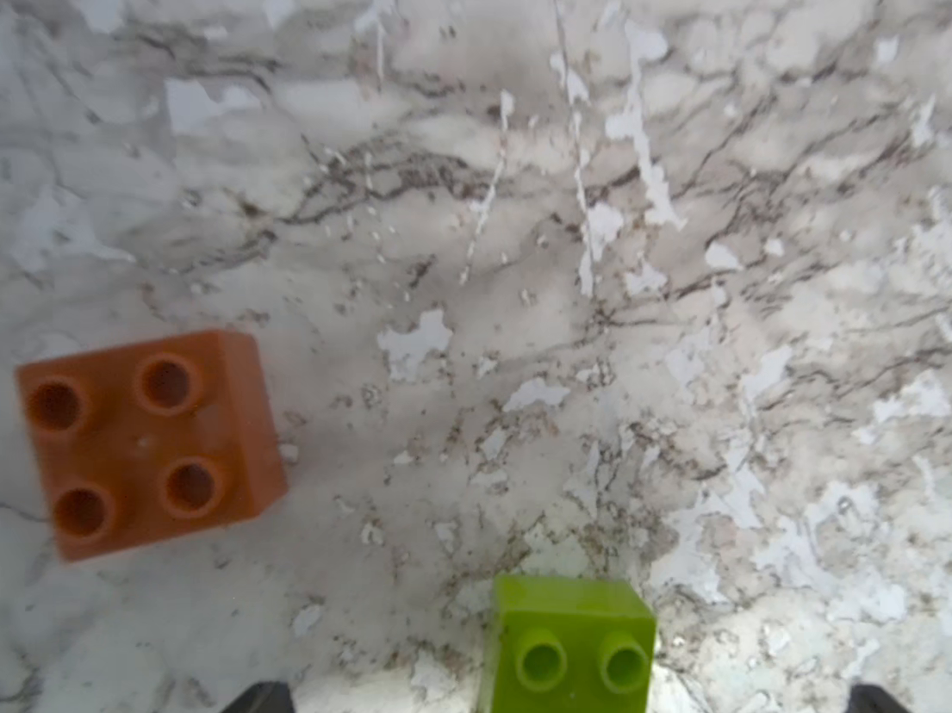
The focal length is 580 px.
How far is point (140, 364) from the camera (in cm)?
9.5
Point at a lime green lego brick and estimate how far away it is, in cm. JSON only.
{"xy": [568, 695], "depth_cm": 10.9}
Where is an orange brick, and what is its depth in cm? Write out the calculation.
Position in the image: (146, 445)
Edge pixels: (132, 344), (175, 537)
Size in pixels = √((175 − 132)² + (537 − 344)²) = 198 px
Actual size ≈ 3.1 cm
Distance from the camera = focal length × actual size / size in pixels = 580 × 3.1 / 198 = 9.1 cm
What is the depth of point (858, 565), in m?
0.147
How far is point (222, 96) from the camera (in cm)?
11.6
